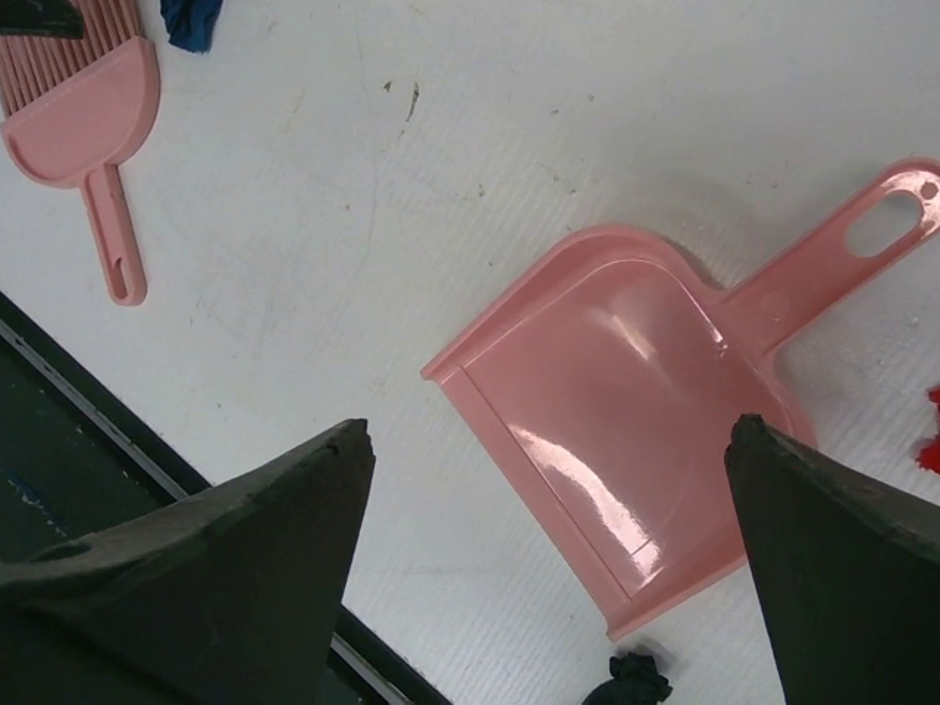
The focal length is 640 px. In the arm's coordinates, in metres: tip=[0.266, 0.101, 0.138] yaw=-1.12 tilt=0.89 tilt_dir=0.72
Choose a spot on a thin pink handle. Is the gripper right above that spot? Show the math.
Thin pink handle: at (102, 184)
Spot straight below the gripper: (643, 386)
Offset right in the image ≈ -0.310 m
Offset up in the image ≈ 0.109 m
Image right, in the arm's axes = (cos(yaw), sin(yaw)) = (cos(-1.12), sin(-1.12)) = (0.436, -0.900)
Image up, in the arm's axes = (-sin(yaw), cos(yaw)) = (0.900, 0.436)
Move = offset right × image right + offset up × image up = -0.310 × (0.436, -0.900) + 0.109 × (0.900, 0.436) = (-0.037, 0.327) m
Goal = tip + move = (0.266, 0.101) + (-0.037, 0.327) = (0.229, 0.428) m
Length of the move = √((-0.037)² + 0.327²) = 0.329 m
Lined up (within 0.02 m)? 0.329 ≥ 0.02, so no
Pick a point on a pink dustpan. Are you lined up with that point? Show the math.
Pink dustpan: at (602, 375)
Spot straight below the gripper: (643, 386)
Offset right in the image ≈ -0.018 m
Offset up in the image ≈ 0.004 m
Image right, in the arm's axes = (cos(yaw), sin(yaw)) = (cos(-1.12), sin(-1.12)) = (0.436, -0.900)
Image up, in the arm's axes = (-sin(yaw), cos(yaw)) = (0.900, 0.436)
Move = offset right × image right + offset up × image up = -0.018 × (0.436, -0.900) + 0.004 × (0.900, 0.436) = (-0.004, 0.018) m
Goal = tip + move = (0.266, 0.101) + (-0.004, 0.018) = (0.262, 0.119) m
Length of the move = √((-0.004)² + 0.018²) = 0.018 m
Lined up (within 0.02 m)? 0.018 < 0.02, so yes
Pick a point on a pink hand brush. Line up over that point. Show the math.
Pink hand brush: at (80, 87)
Spot straight below the gripper: (643, 386)
Offset right in the image ≈ -0.321 m
Offset up in the image ≈ 0.163 m
Image right, in the arm's axes = (cos(yaw), sin(yaw)) = (cos(-1.12), sin(-1.12)) = (0.436, -0.900)
Image up, in the arm's axes = (-sin(yaw), cos(yaw)) = (0.900, 0.436)
Move = offset right × image right + offset up × image up = -0.321 × (0.436, -0.900) + 0.163 × (0.900, 0.436) = (0.007, 0.360) m
Goal = tip + move = (0.266, 0.101) + (0.007, 0.360) = (0.273, 0.461) m
Length of the move = √(0.007² + 0.360²) = 0.360 m
Lined up to begin with (within 0.02 m)? 0.360 ≥ 0.02, so no
